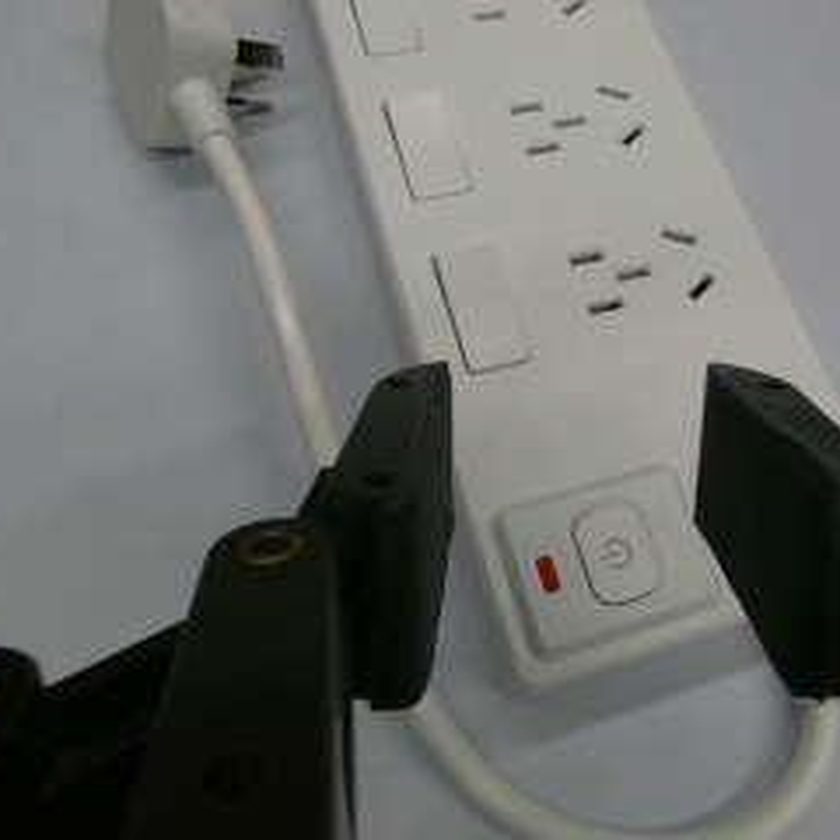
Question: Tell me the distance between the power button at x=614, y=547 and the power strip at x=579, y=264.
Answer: 0.065 m

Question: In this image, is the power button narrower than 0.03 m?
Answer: yes

